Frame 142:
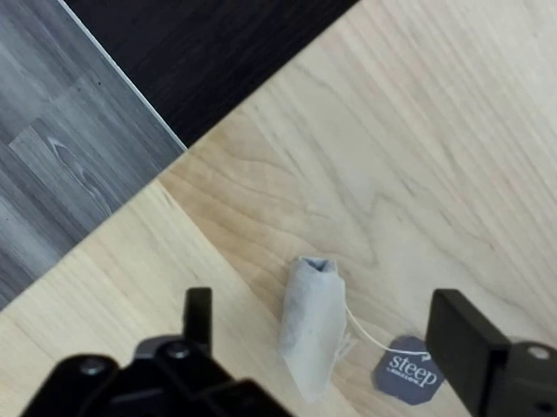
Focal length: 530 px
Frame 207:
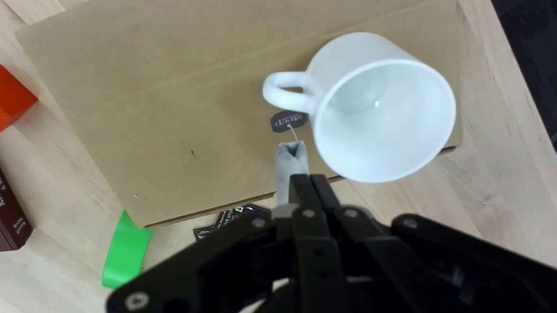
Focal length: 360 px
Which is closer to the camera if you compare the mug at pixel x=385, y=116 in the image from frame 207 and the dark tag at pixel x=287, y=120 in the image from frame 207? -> mug
